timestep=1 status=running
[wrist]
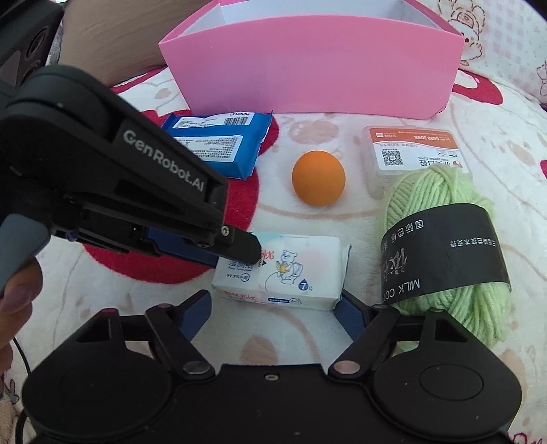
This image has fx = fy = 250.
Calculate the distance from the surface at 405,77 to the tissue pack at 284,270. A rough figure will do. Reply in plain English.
Looks like 21 cm.

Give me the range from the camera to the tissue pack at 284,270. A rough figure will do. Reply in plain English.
15 cm or so.

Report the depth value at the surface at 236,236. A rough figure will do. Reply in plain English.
Approximately 14 cm.

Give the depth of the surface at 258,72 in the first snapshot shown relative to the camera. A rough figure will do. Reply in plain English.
Approximately 21 cm.

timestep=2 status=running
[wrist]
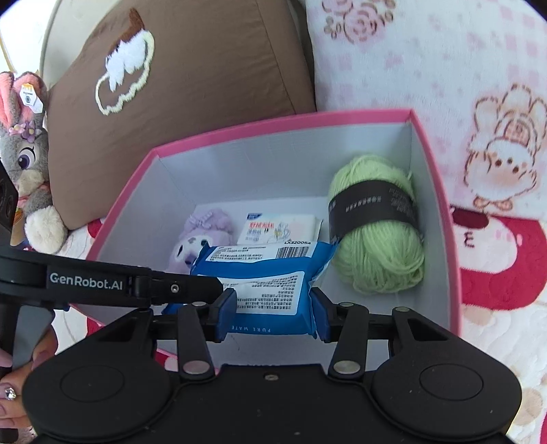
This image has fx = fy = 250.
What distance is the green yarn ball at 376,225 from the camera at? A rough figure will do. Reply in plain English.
Roughly 16 cm from the viewpoint.

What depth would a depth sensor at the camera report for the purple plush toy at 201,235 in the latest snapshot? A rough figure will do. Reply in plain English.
It's 26 cm away.

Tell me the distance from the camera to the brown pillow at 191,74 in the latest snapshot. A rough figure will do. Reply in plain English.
That's 21 cm.

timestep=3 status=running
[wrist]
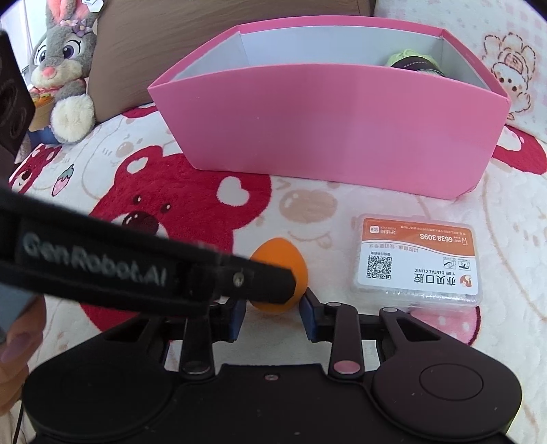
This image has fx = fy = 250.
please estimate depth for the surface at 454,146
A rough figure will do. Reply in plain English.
14 cm from the camera.

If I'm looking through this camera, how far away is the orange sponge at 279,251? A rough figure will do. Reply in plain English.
The orange sponge at 279,251 sits about 14 cm away.

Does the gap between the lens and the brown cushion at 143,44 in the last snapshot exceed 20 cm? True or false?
true

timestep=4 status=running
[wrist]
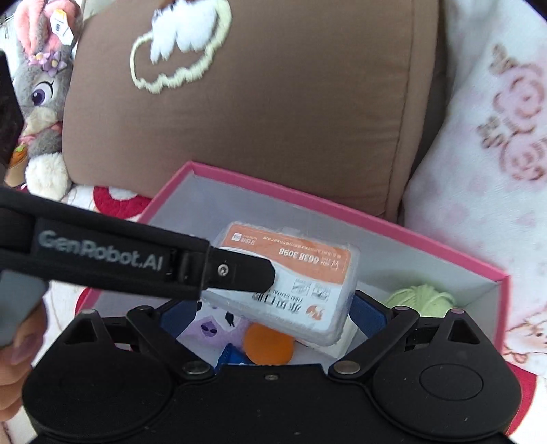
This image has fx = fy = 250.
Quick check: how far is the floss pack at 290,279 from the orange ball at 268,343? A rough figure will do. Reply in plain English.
My estimate is 10 cm.

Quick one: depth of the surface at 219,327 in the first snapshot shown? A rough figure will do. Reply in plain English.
Its depth is about 17 cm.

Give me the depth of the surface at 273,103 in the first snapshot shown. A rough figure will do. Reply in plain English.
Its depth is about 24 cm.

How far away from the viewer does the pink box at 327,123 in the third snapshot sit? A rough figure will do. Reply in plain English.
Depth: 17 cm.

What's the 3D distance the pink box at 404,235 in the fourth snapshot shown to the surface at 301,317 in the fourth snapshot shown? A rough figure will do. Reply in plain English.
About 10 cm.

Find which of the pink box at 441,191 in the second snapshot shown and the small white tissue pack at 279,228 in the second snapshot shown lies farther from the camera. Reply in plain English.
the small white tissue pack

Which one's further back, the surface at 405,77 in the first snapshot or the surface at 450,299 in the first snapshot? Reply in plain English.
The surface at 405,77 in the first snapshot.

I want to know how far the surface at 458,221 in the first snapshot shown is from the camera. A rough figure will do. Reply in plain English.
Its depth is about 10 cm.

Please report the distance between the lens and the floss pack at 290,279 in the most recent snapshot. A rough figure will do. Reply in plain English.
It's about 12 cm away.

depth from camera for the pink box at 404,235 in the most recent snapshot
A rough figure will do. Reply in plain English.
Around 16 cm.

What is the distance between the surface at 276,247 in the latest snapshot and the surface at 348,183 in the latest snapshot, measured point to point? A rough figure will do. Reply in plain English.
approx 8 cm

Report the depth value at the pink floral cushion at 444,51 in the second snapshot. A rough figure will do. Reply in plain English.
The camera is 12 cm from the pink floral cushion at 444,51 in the second snapshot.

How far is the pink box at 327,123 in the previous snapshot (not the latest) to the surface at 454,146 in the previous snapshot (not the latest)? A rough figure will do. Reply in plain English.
Around 9 cm, point to point.

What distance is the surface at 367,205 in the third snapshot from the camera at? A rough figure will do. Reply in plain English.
Its depth is about 20 cm.

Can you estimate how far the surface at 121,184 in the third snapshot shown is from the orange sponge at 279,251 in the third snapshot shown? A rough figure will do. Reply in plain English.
Roughly 26 cm in a straight line.

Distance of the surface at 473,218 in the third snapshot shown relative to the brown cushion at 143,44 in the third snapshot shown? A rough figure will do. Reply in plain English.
approx 55 cm

